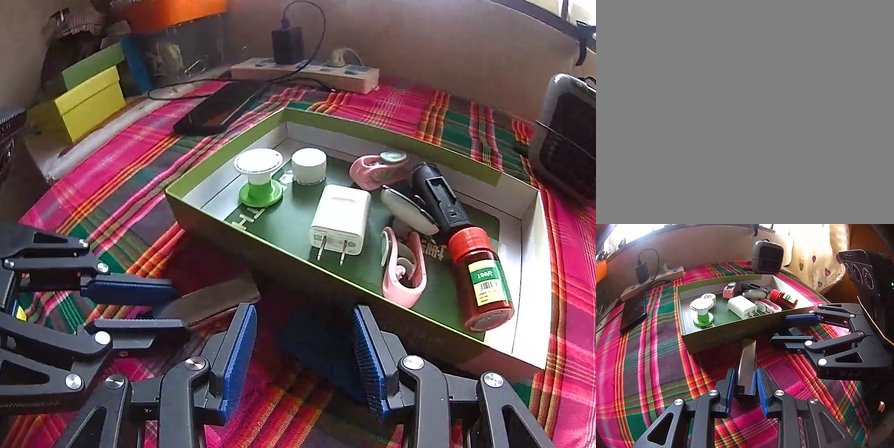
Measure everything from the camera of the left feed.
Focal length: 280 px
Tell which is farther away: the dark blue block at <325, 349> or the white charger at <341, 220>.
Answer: The white charger.
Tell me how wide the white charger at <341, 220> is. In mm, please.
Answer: 32 mm.
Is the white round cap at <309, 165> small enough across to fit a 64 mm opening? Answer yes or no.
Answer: Yes.
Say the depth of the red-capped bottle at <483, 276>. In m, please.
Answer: 0.121 m.
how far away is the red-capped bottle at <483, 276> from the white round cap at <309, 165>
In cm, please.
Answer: 14.2 cm.
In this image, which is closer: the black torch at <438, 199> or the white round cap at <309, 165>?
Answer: The black torch.
